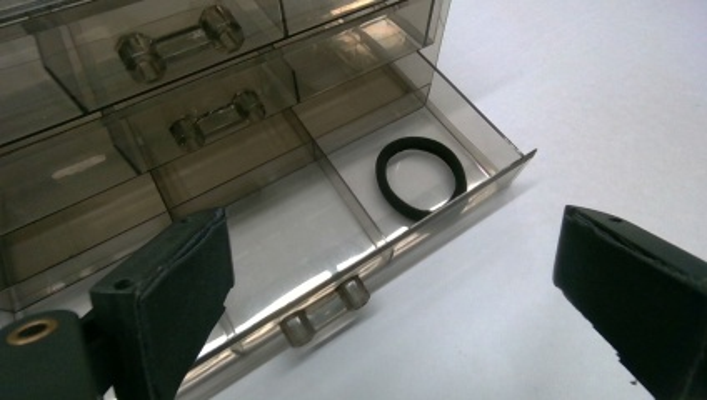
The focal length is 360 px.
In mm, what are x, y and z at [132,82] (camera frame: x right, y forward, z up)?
(-70, 114, 37)

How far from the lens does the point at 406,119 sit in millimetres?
208

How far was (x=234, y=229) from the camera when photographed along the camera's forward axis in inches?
6.85

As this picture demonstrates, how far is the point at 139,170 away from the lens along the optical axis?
14.0cm

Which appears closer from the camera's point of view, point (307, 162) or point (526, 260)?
point (526, 260)

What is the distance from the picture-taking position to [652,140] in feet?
0.67

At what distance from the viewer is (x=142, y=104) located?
12.1cm

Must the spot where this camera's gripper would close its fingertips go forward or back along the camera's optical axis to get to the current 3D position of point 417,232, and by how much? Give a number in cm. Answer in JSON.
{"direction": "forward", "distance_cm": 3.7}

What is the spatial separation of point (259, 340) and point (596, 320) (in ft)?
0.38

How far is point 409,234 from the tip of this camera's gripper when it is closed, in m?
0.03

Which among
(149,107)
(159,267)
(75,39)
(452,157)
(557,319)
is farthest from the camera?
(452,157)

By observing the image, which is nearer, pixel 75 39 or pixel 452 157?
pixel 75 39

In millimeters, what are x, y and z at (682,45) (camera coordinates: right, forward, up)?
(223, 245, 105)

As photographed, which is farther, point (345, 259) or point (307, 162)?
point (307, 162)

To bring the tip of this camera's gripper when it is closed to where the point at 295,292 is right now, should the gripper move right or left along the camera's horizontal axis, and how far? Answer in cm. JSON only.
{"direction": "left", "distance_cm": 3.5}

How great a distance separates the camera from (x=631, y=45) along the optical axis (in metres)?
0.24

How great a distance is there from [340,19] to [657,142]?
192 millimetres

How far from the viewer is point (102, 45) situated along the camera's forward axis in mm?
101

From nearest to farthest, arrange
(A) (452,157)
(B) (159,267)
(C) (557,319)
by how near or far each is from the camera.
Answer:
(B) (159,267), (C) (557,319), (A) (452,157)

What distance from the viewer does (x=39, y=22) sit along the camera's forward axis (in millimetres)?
90

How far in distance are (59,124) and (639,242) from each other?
156mm

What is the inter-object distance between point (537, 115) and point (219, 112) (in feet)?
0.58

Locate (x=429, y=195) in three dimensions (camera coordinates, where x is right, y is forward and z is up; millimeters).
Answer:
(38, 184, 2)

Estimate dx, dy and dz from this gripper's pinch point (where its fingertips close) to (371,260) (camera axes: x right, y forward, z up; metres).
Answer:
(-0.003, 0.026, -0.016)

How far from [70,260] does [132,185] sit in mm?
43

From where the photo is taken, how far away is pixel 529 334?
0.15 meters

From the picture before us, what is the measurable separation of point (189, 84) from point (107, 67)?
2.4 centimetres
